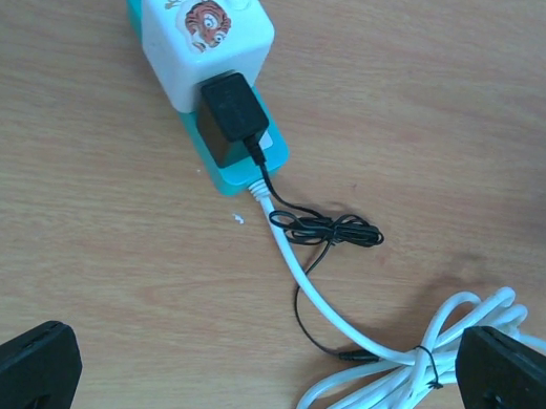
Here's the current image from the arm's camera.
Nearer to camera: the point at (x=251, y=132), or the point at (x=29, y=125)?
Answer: The point at (x=251, y=132).
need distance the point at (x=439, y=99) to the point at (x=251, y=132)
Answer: Somewhere around 8.1 in.
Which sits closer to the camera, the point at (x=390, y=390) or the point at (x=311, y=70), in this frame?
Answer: The point at (x=390, y=390) is closer.
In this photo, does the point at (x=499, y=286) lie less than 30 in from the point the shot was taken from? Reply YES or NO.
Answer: YES
